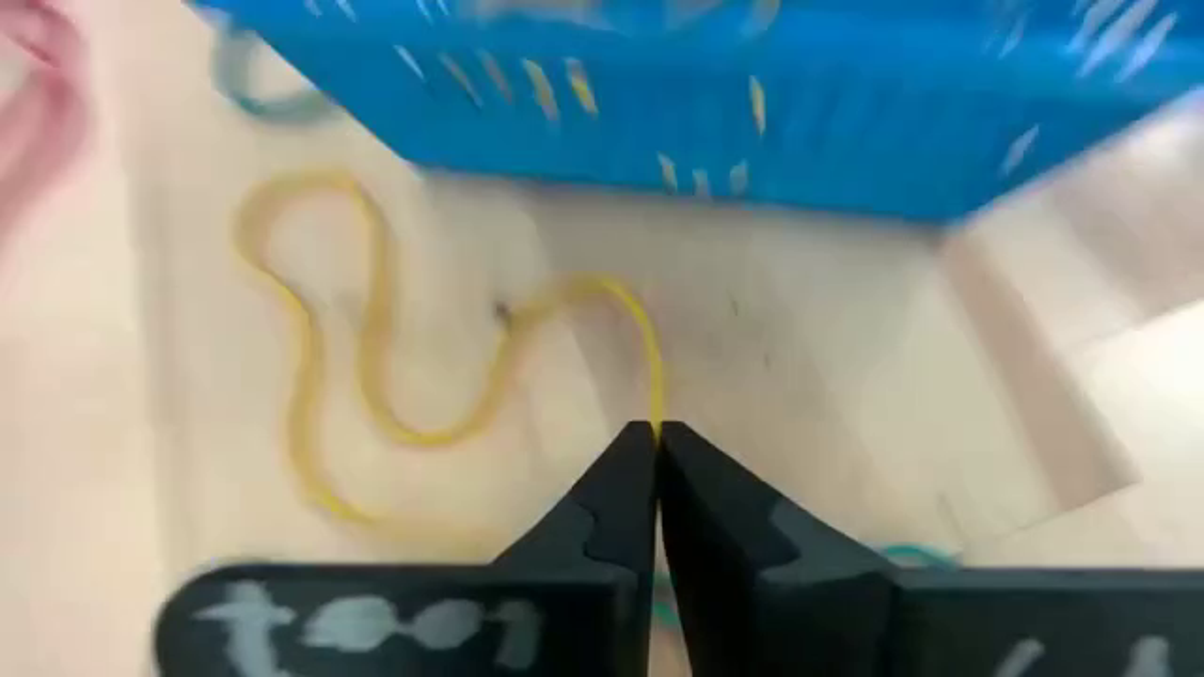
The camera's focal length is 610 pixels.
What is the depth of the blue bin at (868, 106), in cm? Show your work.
True size ≈ 12.9 cm
Edges: (348, 110), (1154, 110)
Size in pixels = 1154 − 348 = 806 px
Depth = focal length × true size ÷ size in pixels = 610 × 12.9 ÷ 806 = 9.8 cm
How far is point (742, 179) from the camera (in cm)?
12.4
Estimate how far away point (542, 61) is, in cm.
9.2
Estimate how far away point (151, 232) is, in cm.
15.3
